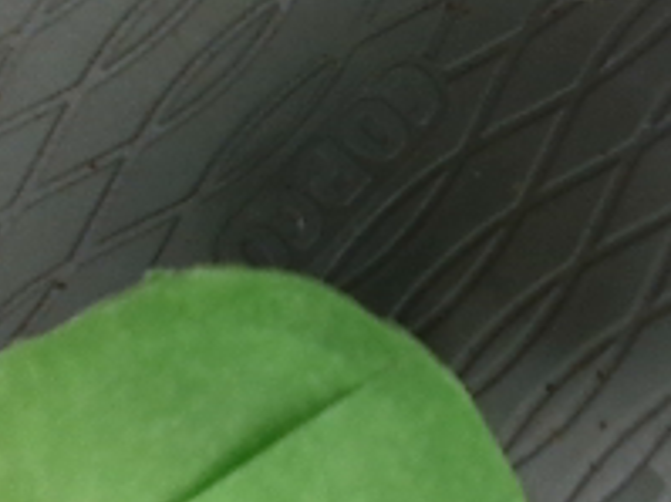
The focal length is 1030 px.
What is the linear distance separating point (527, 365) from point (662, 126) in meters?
0.034

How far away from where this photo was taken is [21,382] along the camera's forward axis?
0.091 metres

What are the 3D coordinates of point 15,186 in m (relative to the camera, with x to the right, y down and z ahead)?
(-0.039, -0.008, 0.133)

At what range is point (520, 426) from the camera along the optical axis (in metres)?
0.126

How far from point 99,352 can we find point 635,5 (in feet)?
0.258

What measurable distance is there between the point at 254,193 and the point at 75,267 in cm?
2.4

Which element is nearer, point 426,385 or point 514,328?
point 426,385

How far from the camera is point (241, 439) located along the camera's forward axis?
9.0 cm

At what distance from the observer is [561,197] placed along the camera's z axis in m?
0.127

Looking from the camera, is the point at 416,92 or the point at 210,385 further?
the point at 416,92

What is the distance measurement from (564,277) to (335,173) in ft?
0.103

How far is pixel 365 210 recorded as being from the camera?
12.9 cm

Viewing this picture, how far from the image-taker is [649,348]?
0.411 ft

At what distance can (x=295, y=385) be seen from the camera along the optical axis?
8.9cm

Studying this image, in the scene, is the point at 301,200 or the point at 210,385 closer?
the point at 210,385

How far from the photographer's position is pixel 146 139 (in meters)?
0.131

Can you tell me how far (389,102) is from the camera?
0.129m

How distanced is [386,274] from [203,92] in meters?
0.032

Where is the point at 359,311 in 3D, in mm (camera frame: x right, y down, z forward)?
(2, 5, 89)

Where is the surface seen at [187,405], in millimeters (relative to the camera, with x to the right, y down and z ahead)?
(-13, 13, 90)
